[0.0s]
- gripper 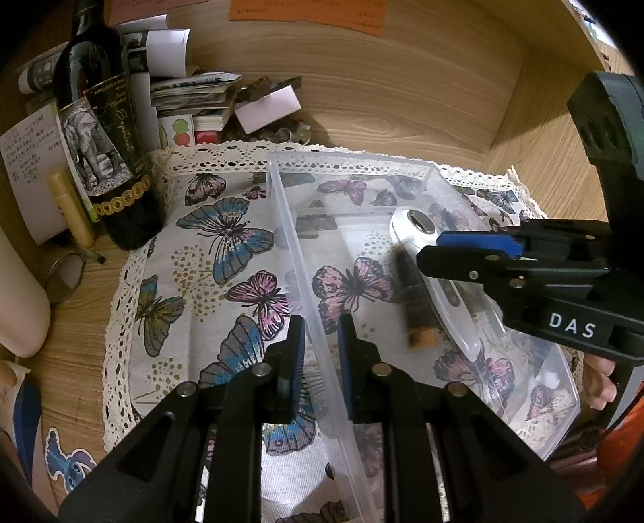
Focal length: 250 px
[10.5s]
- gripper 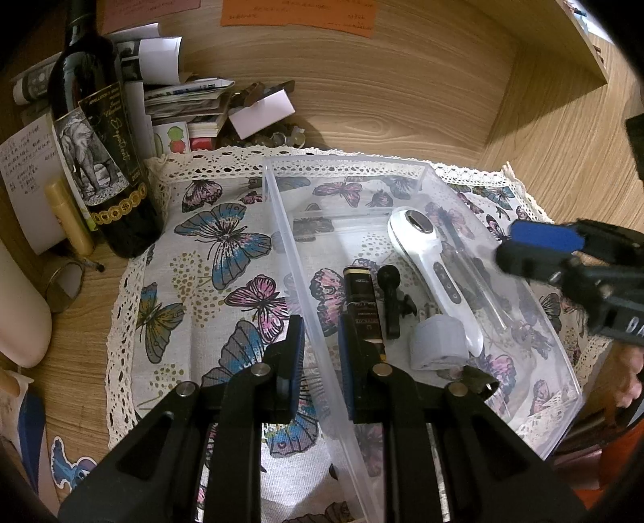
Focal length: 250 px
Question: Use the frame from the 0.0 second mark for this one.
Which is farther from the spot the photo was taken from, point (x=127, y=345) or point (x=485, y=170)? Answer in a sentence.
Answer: As for point (x=127, y=345) and point (x=485, y=170), the farther away is point (x=485, y=170).

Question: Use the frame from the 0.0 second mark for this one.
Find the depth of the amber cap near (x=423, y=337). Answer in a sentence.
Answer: Looking through the camera, the amber cap near (x=423, y=337) is about 173 mm away.

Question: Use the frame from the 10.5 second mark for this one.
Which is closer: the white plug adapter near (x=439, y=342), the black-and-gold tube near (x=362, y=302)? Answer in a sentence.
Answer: Comparing the white plug adapter near (x=439, y=342) and the black-and-gold tube near (x=362, y=302), the smaller distance from the camera belongs to the white plug adapter.

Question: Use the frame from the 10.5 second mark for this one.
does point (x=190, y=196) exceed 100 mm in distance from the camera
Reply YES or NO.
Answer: YES

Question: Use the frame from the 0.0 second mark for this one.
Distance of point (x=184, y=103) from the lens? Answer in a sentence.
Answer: In camera coordinates, point (x=184, y=103) has a depth of 169 mm.

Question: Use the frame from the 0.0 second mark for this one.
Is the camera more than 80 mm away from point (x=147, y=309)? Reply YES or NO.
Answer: YES

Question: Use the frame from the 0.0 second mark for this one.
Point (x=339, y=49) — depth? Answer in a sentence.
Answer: The camera sees point (x=339, y=49) at a depth of 245 mm.

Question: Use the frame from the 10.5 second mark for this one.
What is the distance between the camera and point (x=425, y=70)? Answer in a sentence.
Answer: The z-distance from the camera to point (x=425, y=70) is 283 mm.

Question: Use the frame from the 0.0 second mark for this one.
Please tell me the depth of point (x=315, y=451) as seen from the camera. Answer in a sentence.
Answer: In camera coordinates, point (x=315, y=451) has a depth of 113 mm.

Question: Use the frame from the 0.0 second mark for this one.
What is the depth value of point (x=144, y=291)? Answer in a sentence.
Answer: The camera's distance to point (x=144, y=291) comes out to 163 mm.

